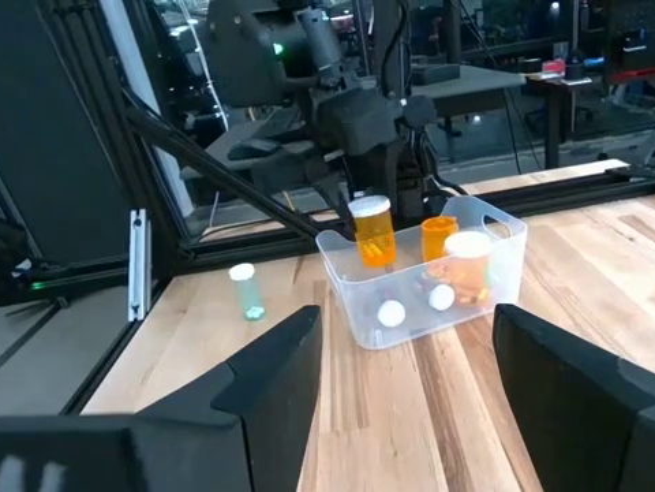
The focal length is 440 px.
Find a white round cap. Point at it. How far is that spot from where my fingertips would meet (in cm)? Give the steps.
Where the fingertips would meet: at (415, 321), depth ≈ 10.9 cm
White round cap: at (370, 205), depth ≈ 44.2 cm
Ahead = object depth - fingertip depth = 44.2 - 10.9 = 33.3 cm
Right of the fingertips ≈ -1.2 cm
Down from the fingertips ≈ -5.9 cm
Straight-line distance = sqrt(ahead^2 + right^2 + down^2) = sqrt(33.3^2 + (-1.2)^2 + (-5.9)^2) = 33.8 cm
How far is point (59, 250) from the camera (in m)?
2.407
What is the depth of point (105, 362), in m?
0.470
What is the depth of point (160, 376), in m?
0.434
